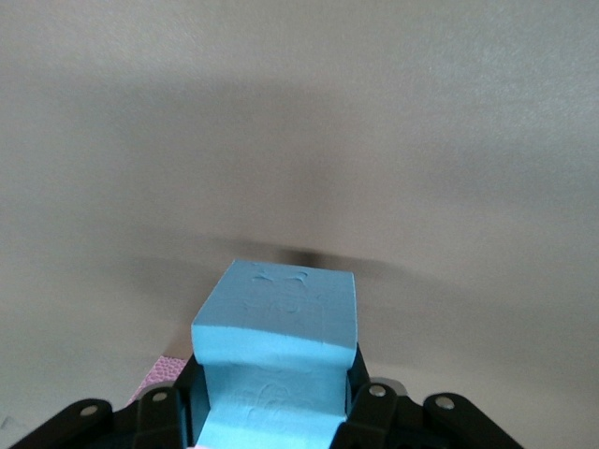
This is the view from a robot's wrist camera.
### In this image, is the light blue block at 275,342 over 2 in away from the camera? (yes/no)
yes

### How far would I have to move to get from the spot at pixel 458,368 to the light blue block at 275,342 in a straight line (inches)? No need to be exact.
6 in

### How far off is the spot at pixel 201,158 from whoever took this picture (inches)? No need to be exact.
8 in

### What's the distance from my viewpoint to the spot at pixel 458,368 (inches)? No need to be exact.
9 in

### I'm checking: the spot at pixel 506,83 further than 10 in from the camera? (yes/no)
no

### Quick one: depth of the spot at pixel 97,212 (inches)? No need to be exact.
9 in

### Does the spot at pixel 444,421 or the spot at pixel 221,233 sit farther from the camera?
the spot at pixel 221,233

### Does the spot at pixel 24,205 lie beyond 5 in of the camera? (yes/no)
yes

